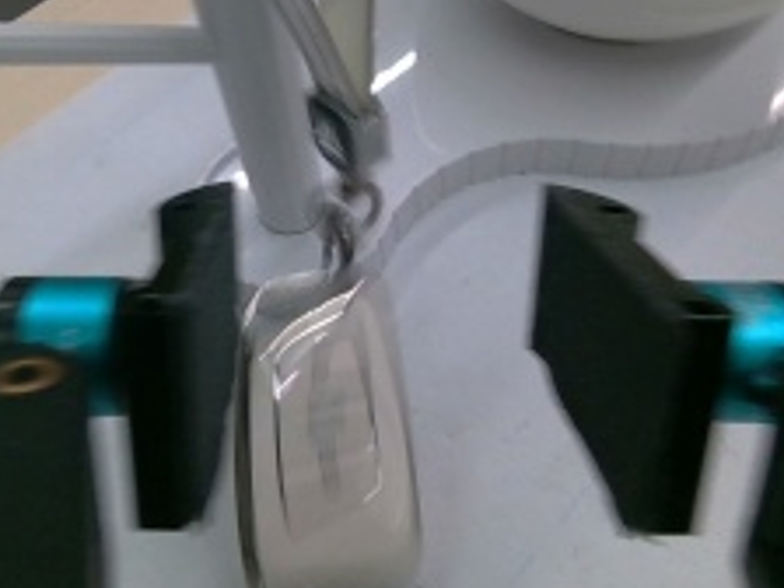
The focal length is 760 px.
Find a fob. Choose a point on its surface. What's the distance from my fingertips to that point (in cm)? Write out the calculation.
Where the fingertips would meet: at (380, 260), depth ≈ 11.4 cm
Fob: at (327, 491), depth ≈ 15.4 cm
Forward = object depth - fingertip depth = 15.4 - 11.4 = 4.0 cm
Right of the fingertips ≈ -0.7 cm
Down from the fingertips ≈ 5.0 cm
Straight-line distance = √(forward² + right² + down²) = √(4.0² + (-0.7)² + 5.0²) = 6.4 cm
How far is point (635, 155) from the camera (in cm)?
22.4
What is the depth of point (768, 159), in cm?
22.9
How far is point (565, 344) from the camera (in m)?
0.100
